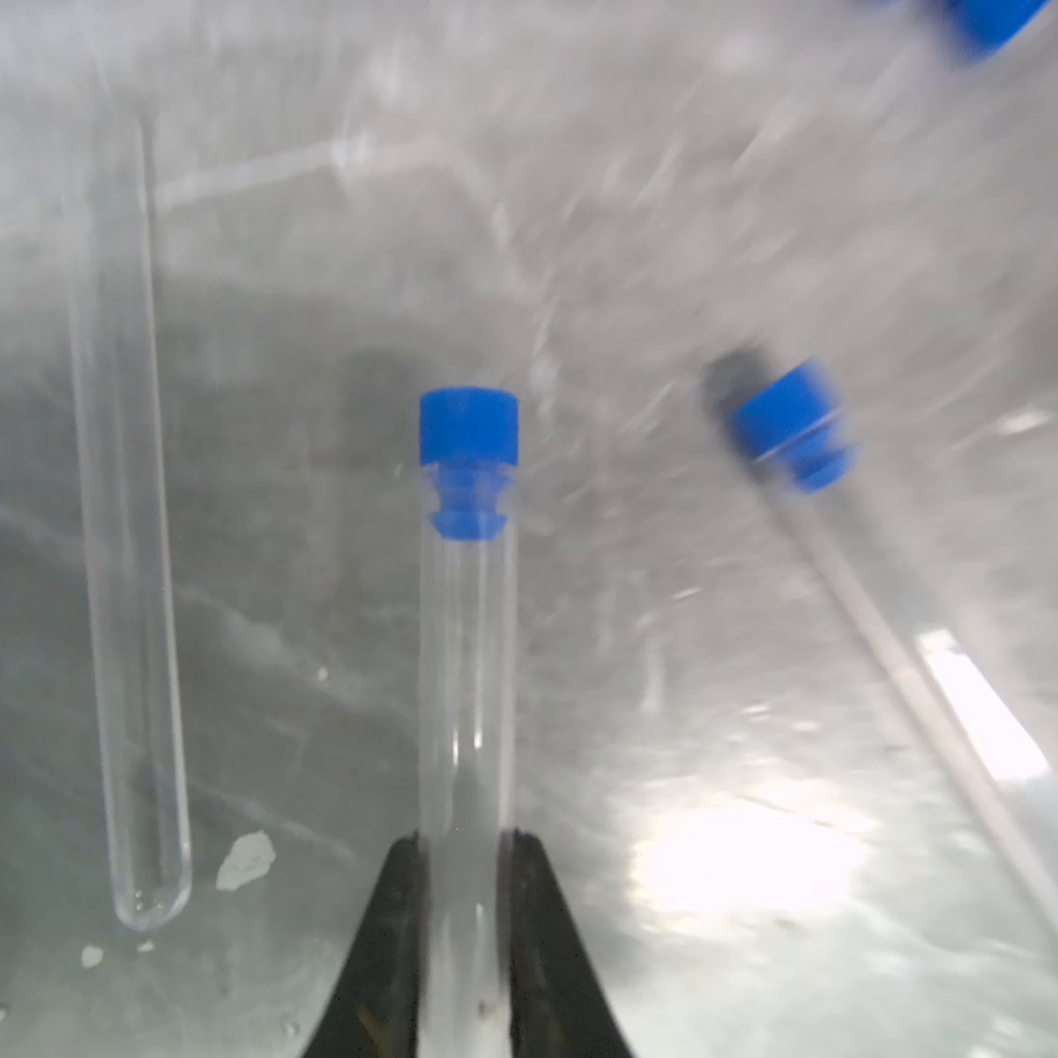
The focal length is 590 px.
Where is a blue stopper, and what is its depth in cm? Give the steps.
Pixel: (789, 420)
Opposite edges: (769, 386), (825, 487)
Size in the image = sqrt((825 - 769)^2 + (487 - 386)^2) = 115 px
Real size ≈ 2.1 cm
Distance from the camera = focal length * real size / size in the image = 590 * 2.1 / 115 = 10.8 cm
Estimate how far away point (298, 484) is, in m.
0.124
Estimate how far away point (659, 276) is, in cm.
12.4
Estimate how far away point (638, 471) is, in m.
0.122
